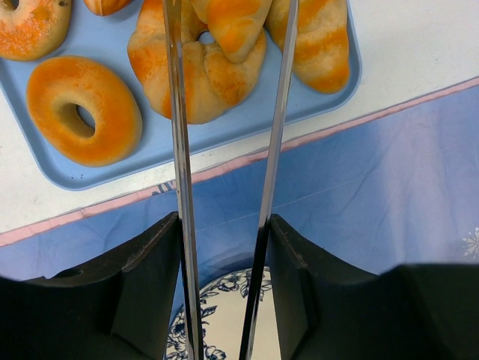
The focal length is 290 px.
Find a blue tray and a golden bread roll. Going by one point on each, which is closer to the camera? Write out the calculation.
Blue tray: at (97, 37), depth ≈ 25.2 cm
Golden bread roll: at (65, 82), depth ≈ 22.8 cm
Comparison: 22.8 < 25.2
Answer: golden bread roll
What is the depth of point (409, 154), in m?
0.275
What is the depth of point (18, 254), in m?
0.302
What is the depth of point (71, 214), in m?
0.292
